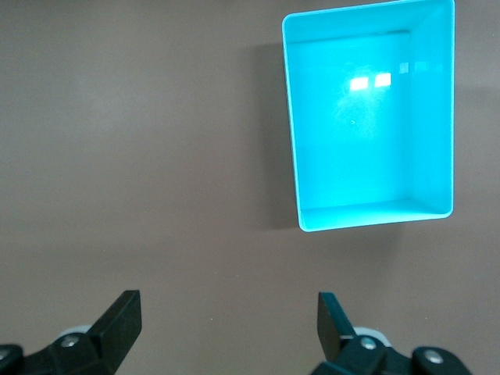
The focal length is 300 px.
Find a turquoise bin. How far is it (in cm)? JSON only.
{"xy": [369, 68], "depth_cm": 52.7}
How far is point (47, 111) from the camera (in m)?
0.552
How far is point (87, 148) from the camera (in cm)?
56.2
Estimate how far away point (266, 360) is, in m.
0.628
